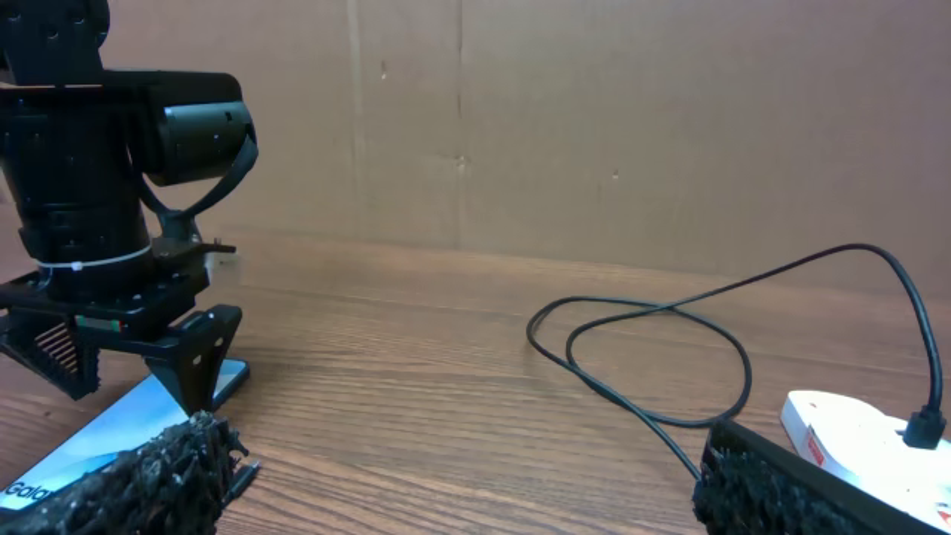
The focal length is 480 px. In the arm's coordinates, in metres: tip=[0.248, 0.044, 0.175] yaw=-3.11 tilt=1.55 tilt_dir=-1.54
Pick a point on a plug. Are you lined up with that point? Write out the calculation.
Plug: pixel (926, 422)
Going straight down, the gripper lands: below the image
Gap right in the image ≈ 0.268 m
Gap up in the image ≈ 0.147 m
Image right, in the arm's axes = (cos(yaw), sin(yaw)) = (cos(-3.11), sin(-3.11)) = (-1.000, -0.032)
Image up, in the arm's axes = (-sin(yaw), cos(yaw)) = (0.032, -1.000)
Move = gap right · image right + gap up · image up = 0.268 · (-1.000, -0.032) + 0.147 · (0.032, -1.000) = (-0.263, -0.156) m
Goal = tip + move = (0.248, 0.044) + (-0.263, -0.156) = (-0.015, -0.112) m
Length of the move = √((-0.263)² + (-0.156)²) = 0.306 m
Lined up (within 0.02 m)? 0.306 ≥ 0.02, so no
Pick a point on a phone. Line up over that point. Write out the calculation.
Phone: pixel (146, 410)
Going straight down, the gripper lands: below the image
Gap right in the image ≈ -0.243 m
Gap up in the image ≈ 0.202 m
Image right, in the arm's axes = (cos(yaw), sin(yaw)) = (cos(-3.11), sin(-3.11)) = (-1.000, -0.032)
Image up, in the arm's axes = (-sin(yaw), cos(yaw)) = (0.032, -1.000)
Move = gap right · image right + gap up · image up = -0.243 · (-1.000, -0.032) + 0.202 · (0.032, -1.000) = (0.249, -0.194) m
Goal = tip + move = (0.248, 0.044) + (0.249, -0.194) = (0.497, -0.150) m
Length of the move = √(0.249² + (-0.194)²) = 0.316 m
Lined up already (within 0.02 m)? 0.316 ≥ 0.02, so no
